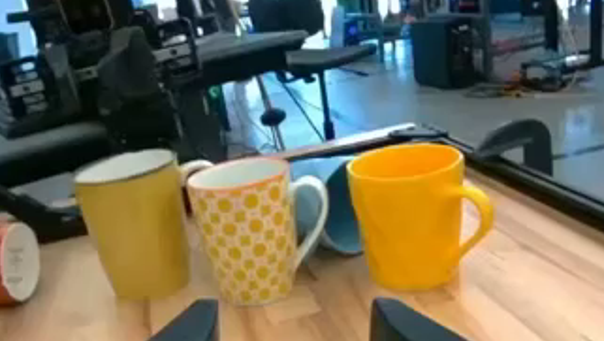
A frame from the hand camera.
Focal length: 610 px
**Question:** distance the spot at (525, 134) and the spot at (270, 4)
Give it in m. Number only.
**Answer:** 2.250

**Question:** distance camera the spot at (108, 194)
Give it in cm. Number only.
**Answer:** 48.0

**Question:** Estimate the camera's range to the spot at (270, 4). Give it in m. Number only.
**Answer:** 2.821

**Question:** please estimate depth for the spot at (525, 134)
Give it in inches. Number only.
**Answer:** 28.5

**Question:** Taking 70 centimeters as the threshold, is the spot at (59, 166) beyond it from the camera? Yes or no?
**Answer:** Yes.

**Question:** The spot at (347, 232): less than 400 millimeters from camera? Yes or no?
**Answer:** No.

